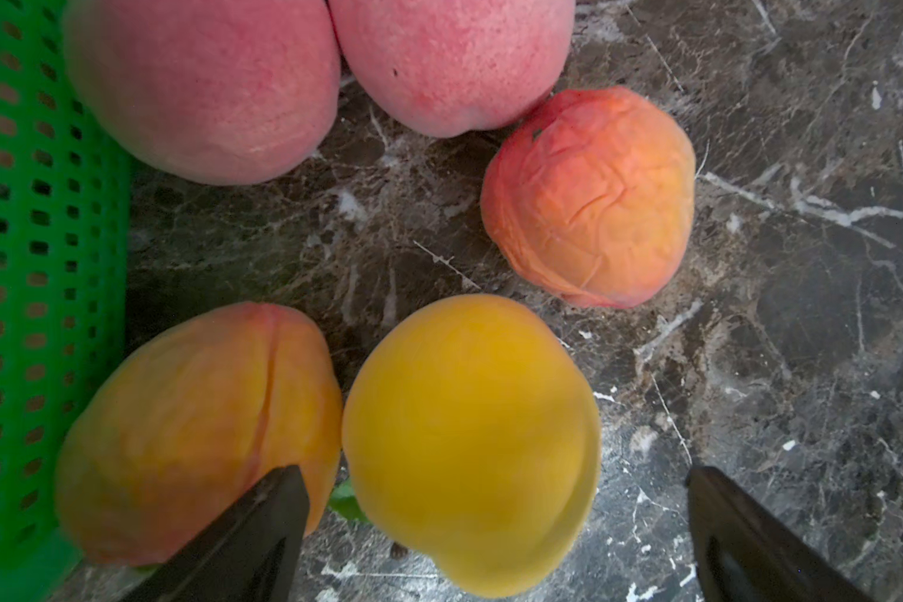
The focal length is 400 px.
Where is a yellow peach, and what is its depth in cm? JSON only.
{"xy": [471, 398], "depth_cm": 10.2}
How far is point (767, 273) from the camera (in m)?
0.20
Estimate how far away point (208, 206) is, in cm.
16.1
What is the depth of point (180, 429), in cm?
9.7
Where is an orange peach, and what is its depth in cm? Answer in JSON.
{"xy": [194, 428], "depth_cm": 9.9}
